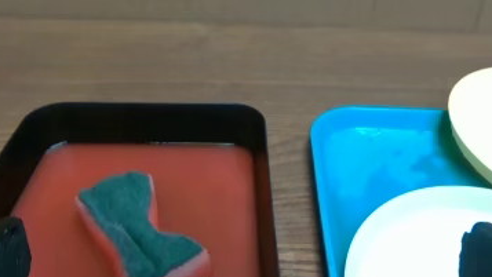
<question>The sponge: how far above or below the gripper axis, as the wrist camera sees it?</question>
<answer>down by 12.6 centimeters</answer>
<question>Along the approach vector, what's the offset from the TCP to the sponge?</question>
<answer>10.8 centimeters</answer>
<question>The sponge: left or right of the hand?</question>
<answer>left</answer>
